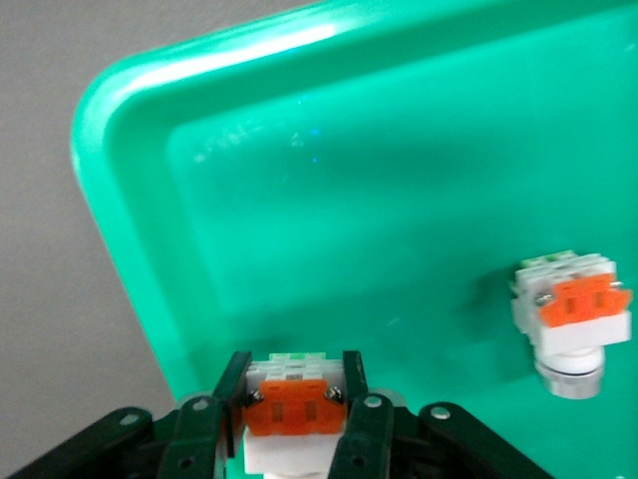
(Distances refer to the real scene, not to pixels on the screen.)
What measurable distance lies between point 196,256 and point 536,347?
0.533ft

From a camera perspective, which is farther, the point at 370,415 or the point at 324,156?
the point at 324,156

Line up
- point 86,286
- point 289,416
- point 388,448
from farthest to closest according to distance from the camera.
point 86,286 → point 289,416 → point 388,448

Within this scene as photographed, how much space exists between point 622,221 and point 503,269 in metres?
0.06

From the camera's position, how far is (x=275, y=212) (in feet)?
0.58

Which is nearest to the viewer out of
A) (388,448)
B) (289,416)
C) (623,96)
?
(388,448)

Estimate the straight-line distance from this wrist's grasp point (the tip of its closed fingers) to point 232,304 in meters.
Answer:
0.05

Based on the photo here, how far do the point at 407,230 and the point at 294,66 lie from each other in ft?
0.28

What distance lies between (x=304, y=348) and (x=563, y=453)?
0.538 ft

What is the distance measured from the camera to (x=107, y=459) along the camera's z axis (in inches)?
3.78

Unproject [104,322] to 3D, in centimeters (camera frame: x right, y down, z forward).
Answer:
(-11.3, 4.1, 19.9)

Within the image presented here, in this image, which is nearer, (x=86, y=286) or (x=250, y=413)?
(x=250, y=413)

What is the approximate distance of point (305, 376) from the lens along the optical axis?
0.14 m

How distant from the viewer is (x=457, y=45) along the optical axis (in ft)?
0.50

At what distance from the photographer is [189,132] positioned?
0.545 ft

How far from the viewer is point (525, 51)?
0.16 m

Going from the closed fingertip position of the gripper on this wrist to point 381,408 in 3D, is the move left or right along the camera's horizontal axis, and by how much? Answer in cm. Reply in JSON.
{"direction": "right", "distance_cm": 2.8}

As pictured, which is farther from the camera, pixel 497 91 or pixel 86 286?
pixel 86 286

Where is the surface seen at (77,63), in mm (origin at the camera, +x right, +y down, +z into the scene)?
(-102, -75, 160)

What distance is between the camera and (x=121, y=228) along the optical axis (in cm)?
15.2

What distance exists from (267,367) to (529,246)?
13.3 centimetres

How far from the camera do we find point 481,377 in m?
0.20

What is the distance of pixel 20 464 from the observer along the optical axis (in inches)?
8.98

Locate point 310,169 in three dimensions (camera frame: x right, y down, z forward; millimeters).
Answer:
(-5, -33, 172)

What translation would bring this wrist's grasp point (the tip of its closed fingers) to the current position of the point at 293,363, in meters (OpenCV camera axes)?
(-0.001, -0.013, -0.005)

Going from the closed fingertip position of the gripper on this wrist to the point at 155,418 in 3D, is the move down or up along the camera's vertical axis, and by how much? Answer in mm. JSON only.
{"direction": "down", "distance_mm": 37}

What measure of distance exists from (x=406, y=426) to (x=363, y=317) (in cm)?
8.4
